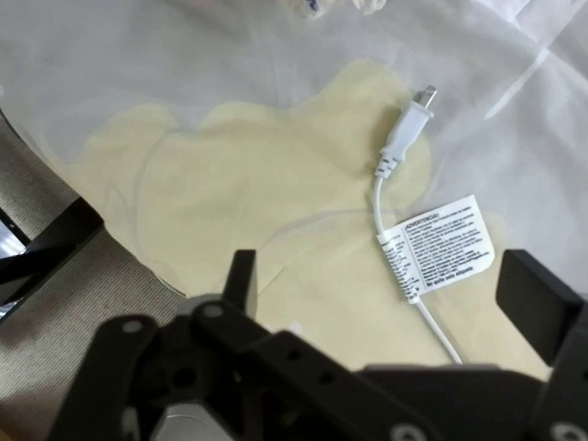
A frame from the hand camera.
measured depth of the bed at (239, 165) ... 31 centimeters
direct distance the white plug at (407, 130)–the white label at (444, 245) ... 8 centimeters
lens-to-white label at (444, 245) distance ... 31 centimeters
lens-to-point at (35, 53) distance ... 32 centimeters
